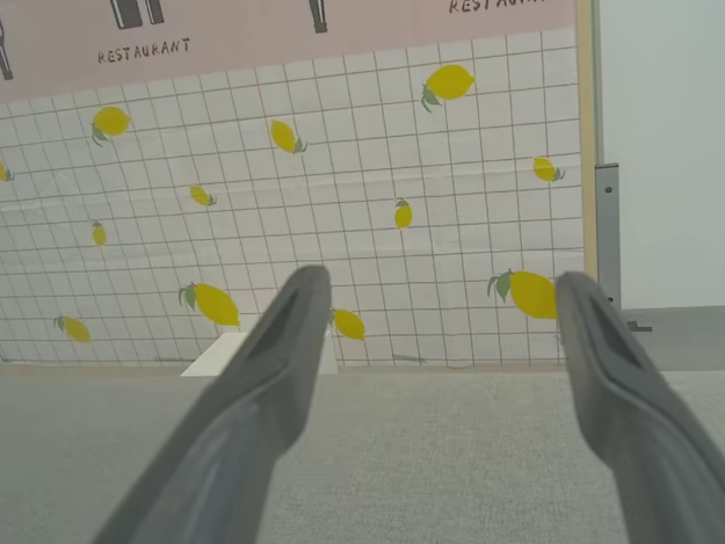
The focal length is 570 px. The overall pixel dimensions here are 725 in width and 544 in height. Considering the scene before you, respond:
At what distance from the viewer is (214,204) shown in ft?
3.388

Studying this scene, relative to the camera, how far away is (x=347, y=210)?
3.162ft

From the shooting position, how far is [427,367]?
40.87 inches

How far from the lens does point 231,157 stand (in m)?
0.985

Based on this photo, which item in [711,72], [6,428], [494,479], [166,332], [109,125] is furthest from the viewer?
[166,332]

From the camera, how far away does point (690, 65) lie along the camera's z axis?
868mm

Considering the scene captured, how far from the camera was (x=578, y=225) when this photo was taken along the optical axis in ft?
2.824

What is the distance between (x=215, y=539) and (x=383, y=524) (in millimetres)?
284

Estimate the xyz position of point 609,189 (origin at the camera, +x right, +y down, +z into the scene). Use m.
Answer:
(0.442, -0.147, 0.973)

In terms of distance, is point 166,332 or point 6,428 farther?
point 166,332

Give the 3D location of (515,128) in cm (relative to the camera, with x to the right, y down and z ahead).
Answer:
(23.2, -21.7, 83.1)

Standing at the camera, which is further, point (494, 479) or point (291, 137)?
point (291, 137)

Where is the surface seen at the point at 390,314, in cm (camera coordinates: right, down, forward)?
(5.3, 7.5, 102.0)

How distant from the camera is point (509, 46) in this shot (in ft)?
2.592

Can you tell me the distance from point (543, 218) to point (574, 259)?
84mm

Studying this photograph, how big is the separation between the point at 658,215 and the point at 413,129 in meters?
0.480

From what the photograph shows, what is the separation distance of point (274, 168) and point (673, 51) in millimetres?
691

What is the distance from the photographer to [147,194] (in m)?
1.060

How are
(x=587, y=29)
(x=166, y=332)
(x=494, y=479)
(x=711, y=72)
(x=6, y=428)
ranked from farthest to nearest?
(x=166, y=332) > (x=711, y=72) > (x=587, y=29) > (x=6, y=428) > (x=494, y=479)

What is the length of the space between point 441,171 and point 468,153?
0.051 metres

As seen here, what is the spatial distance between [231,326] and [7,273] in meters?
0.495

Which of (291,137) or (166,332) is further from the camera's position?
(166,332)

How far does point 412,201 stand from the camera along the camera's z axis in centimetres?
92.4
